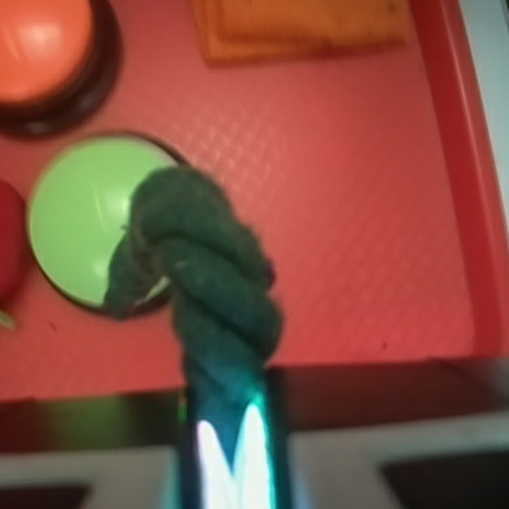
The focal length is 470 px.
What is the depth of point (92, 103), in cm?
21.8
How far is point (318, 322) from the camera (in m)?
0.23
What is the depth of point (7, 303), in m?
0.23
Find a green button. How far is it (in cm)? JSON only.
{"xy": [83, 191], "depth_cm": 19.1}
